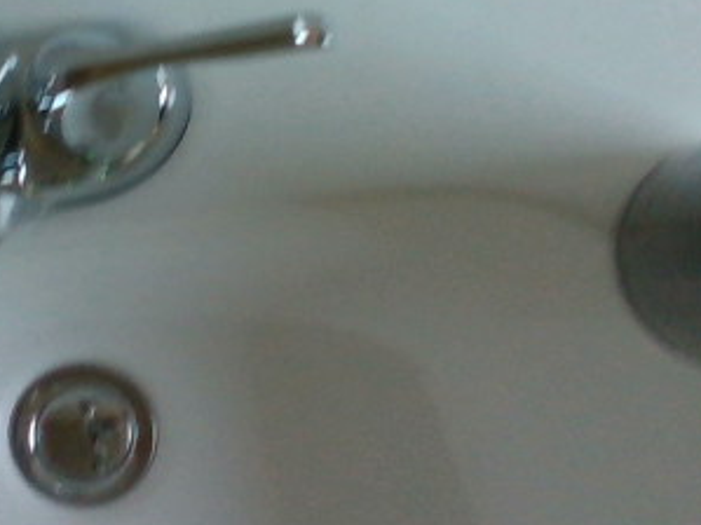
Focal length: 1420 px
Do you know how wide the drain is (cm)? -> 3.6
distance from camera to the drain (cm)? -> 37.5
